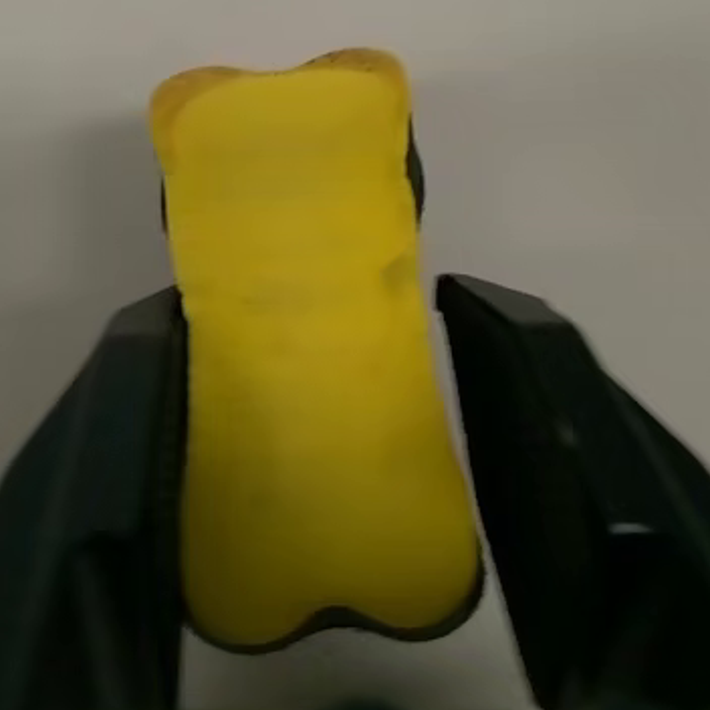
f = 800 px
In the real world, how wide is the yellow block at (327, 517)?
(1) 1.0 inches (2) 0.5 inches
1
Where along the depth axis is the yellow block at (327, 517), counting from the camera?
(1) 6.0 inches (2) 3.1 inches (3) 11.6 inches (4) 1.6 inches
2
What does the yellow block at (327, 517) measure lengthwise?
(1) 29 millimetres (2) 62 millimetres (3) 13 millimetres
2
